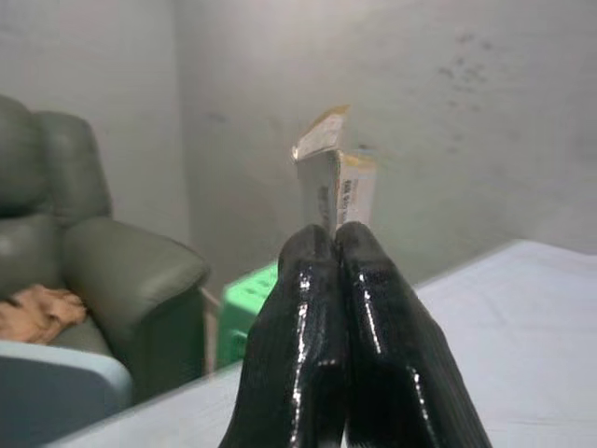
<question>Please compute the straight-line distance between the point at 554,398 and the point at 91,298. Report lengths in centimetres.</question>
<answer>93.0 cm</answer>
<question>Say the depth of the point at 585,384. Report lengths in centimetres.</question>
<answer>28.1 cm</answer>
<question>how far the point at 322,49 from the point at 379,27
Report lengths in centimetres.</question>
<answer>15.3 cm</answer>
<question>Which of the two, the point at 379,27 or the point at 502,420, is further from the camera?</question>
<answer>The point at 379,27</answer>
